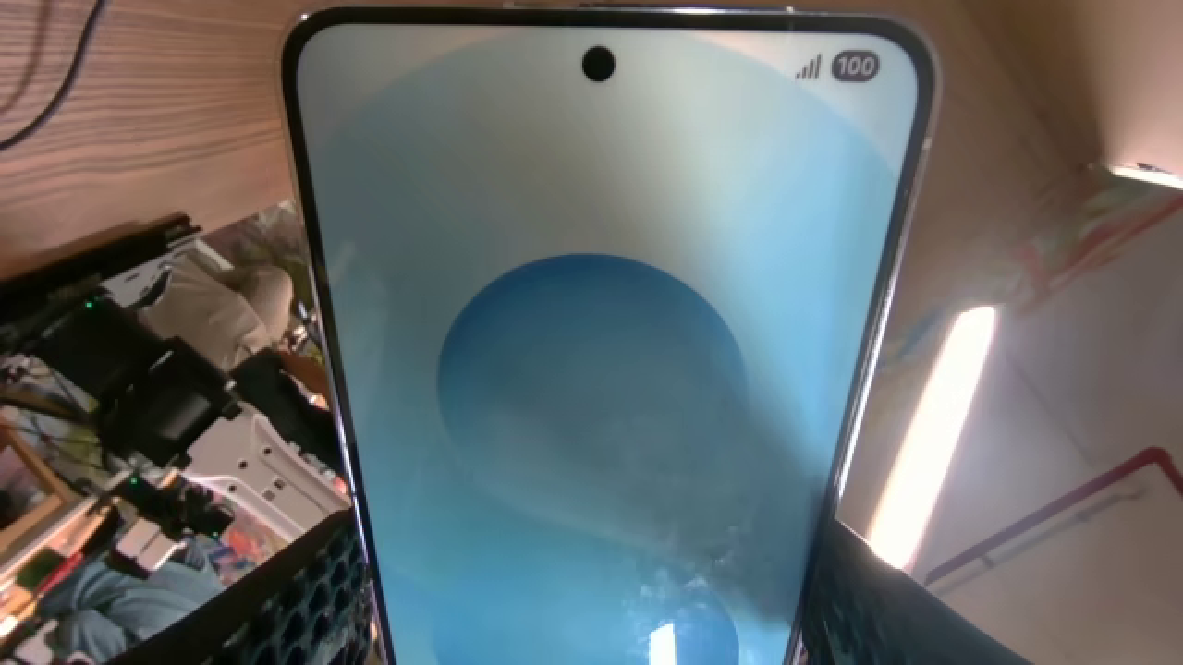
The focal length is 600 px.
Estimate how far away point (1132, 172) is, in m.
0.760
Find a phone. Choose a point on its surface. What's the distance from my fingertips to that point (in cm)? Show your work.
Where the fingertips would meet: at (586, 546), depth ~ 9.5 cm
Phone: at (605, 181), depth ~ 7.0 cm
Ahead = object depth - fingertip depth = 7.0 - 9.5 = -2.5 cm
Right of the fingertips ~ 0.2 cm
Down from the fingertips ~ -5.1 cm
Total distance = sqrt(ahead**2 + right**2 + down**2) = sqrt((-2.5)**2 + 0.2**2 + (-5.1)**2) = 5.7 cm
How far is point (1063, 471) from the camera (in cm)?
212.1
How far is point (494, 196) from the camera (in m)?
0.071
